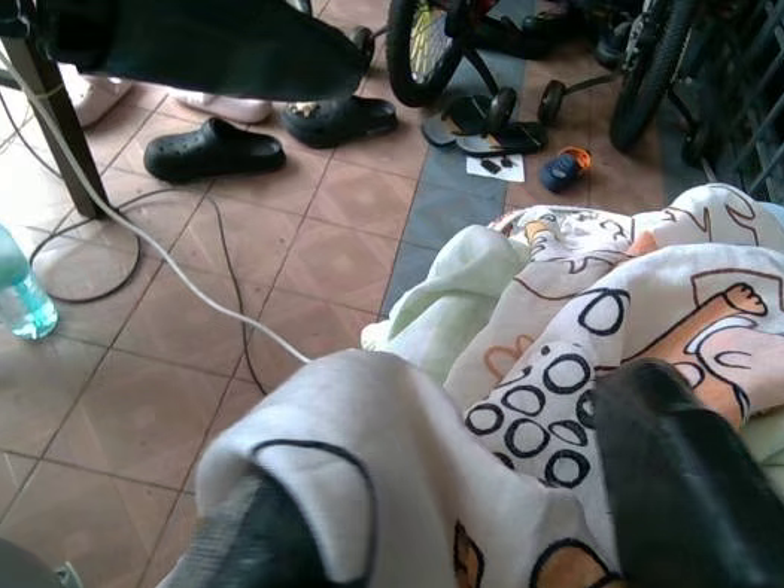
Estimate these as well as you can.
**Question:** Is the dark sandal at pixel column 218, row 149 more than 5 centimeters in width? Reply YES or NO.
**Answer:** YES

**Question:** Figure out the length of the dark sandal at pixel column 218, row 149. Give it in cm.
**Answer:** I'd guess 25 centimeters.

**Question:** At what distance from the camera does the dark sandal at pixel column 218, row 149 appear (cm)?
**Answer:** Depth: 115 centimeters.

